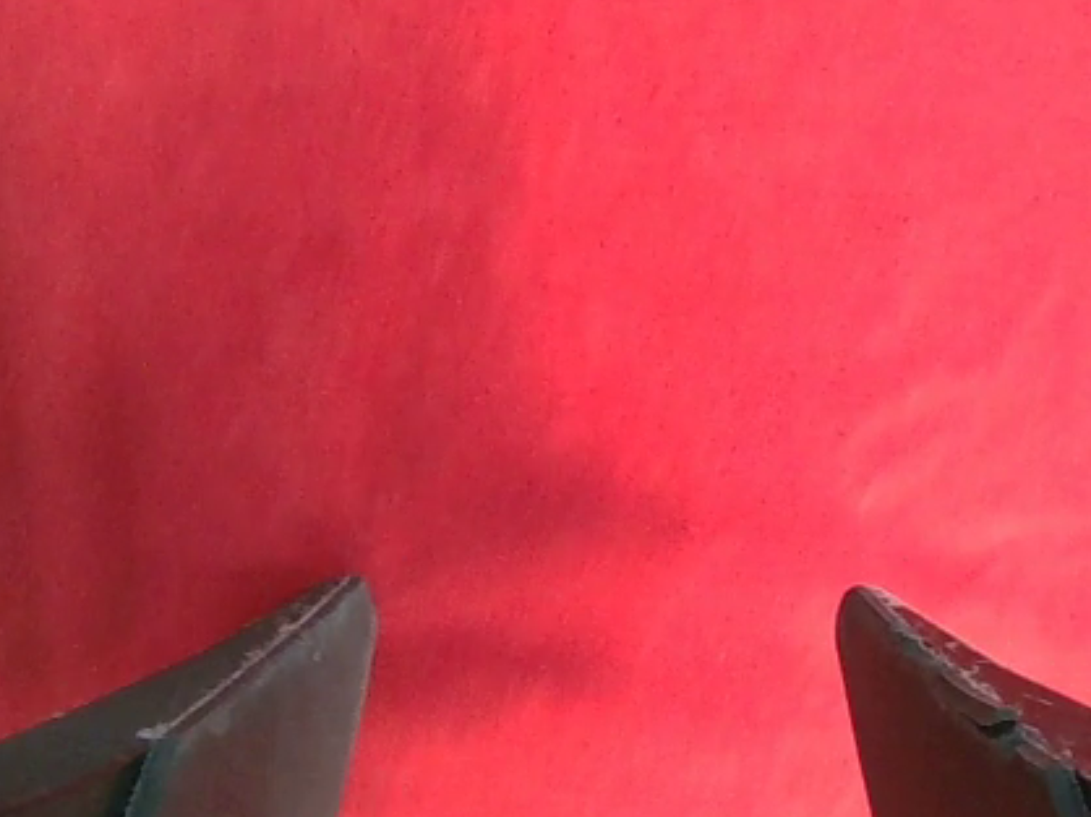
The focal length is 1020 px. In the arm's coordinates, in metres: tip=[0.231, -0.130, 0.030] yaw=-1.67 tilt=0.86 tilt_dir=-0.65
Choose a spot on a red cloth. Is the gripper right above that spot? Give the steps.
Red cloth: at (625, 254)
Going straight down, the gripper lands at: (531, 583)
Gap right in the image ≈ 0.017 m
Gap up in the image ≈ 0.053 m
Image right, in the arm's axes = (cos(yaw), sin(yaw)) = (cos(-1.67), sin(-1.67)) = (-0.099, -0.995)
Image up, in the arm's axes = (-sin(yaw), cos(yaw)) = (0.995, -0.099)
Move = gap right × image right + gap up × image up = 0.017 × (-0.099, -0.995) + 0.053 × (0.995, -0.099) = (0.051, -0.022) m
New position = tip + move = (0.231, -0.130) + (0.051, -0.022) = (0.282, -0.152) m
Length of the move = √(0.051² + (-0.022)²) = 0.056 m
Lined up (within 0.02 m)? 0.056 ≥ 0.02, so no
